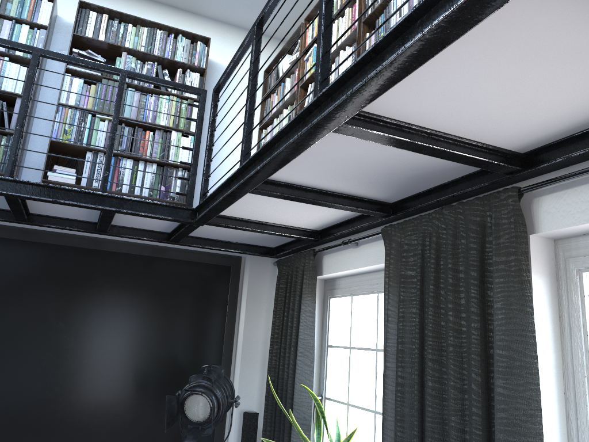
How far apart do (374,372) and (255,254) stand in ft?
5.12

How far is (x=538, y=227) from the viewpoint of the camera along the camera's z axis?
1.93 meters

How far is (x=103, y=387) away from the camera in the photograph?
3.75 meters

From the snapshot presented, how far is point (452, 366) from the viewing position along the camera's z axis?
2039mm

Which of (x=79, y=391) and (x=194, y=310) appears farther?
(x=194, y=310)

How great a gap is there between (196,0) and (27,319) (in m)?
2.89

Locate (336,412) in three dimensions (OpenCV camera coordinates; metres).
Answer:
(0.28, 1.39, 3.34)

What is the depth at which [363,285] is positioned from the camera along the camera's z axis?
3.27 m

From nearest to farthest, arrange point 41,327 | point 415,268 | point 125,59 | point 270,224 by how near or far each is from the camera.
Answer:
point 415,268, point 270,224, point 41,327, point 125,59

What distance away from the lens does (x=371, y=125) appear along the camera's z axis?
1731 millimetres

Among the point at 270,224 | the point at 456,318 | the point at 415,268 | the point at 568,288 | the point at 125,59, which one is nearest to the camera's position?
the point at 568,288

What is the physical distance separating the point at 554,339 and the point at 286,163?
1207mm

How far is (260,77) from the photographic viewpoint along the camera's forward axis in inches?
186

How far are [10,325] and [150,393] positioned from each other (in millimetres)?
1116

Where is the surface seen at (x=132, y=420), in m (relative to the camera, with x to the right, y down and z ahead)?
(-1.20, 1.63, 3.77)

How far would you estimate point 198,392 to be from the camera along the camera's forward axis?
10.3 ft

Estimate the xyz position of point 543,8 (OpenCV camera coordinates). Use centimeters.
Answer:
(56, -43, 114)

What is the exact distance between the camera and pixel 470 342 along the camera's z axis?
1963 mm

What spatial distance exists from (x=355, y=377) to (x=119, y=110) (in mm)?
2235

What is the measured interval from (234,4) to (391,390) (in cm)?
343

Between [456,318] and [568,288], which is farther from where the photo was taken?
[456,318]

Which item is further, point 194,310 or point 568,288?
point 194,310

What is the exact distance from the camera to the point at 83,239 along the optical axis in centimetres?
391
